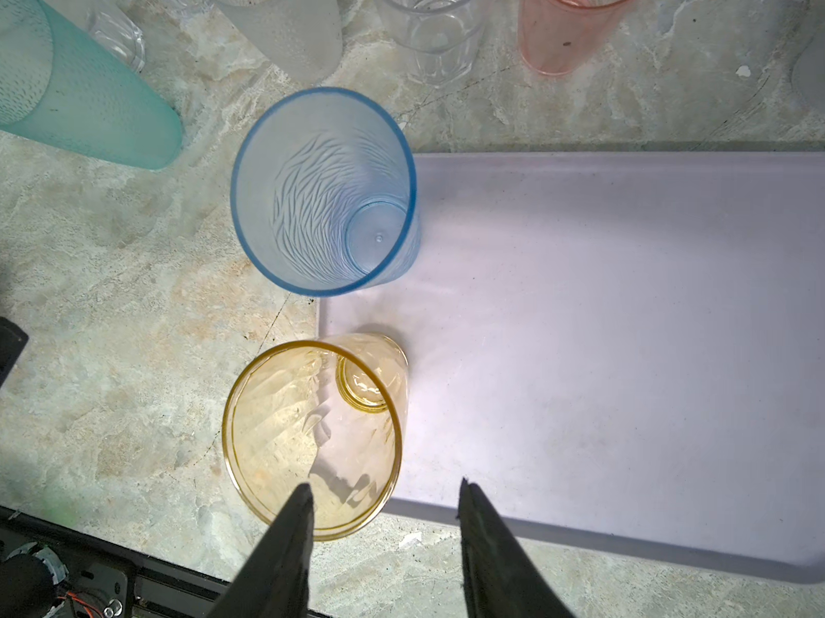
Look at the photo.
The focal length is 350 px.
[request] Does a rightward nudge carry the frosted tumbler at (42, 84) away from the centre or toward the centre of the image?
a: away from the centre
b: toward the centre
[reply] b
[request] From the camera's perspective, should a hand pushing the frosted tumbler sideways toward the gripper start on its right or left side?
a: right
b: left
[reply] b
